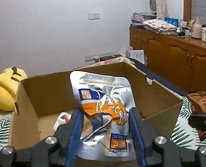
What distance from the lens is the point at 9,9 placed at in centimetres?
143.3

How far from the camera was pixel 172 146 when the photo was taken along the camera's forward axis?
2.84 inches

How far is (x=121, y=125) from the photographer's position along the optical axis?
11.7 centimetres

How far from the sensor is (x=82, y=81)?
0.413ft

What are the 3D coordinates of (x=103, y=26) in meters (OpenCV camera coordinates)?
(0.002, -0.840, 2.074)

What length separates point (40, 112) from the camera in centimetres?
40.2

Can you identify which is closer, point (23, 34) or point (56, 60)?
point (23, 34)

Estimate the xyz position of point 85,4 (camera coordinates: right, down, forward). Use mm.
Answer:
(-247, -1063, 1826)

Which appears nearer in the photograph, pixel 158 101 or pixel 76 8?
pixel 158 101

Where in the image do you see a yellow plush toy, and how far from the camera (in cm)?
(7, 89), 76.8 cm

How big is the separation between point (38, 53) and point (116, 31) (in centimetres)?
120.6

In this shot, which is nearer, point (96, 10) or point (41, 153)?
point (41, 153)

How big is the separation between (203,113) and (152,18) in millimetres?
2162

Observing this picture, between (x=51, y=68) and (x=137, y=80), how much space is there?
72.60 inches

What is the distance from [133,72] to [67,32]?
1.73 meters

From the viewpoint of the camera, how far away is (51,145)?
7.5cm

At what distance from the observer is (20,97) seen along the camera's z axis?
298mm

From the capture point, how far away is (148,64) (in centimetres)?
206.8
